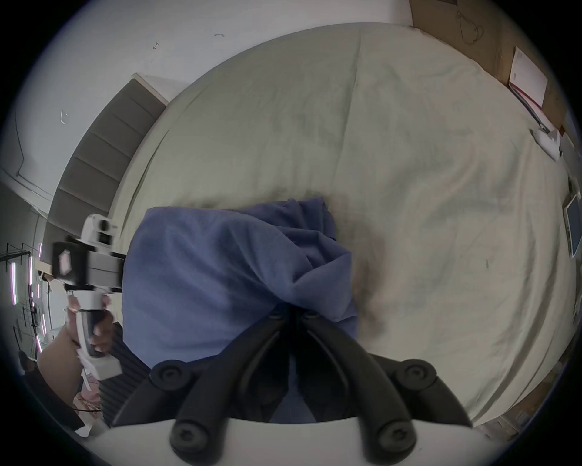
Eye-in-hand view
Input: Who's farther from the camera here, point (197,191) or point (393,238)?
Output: Point (197,191) is the farther one.
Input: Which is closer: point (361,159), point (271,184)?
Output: Should be point (361,159).
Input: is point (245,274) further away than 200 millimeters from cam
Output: no
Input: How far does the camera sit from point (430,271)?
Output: Around 86 millimeters.
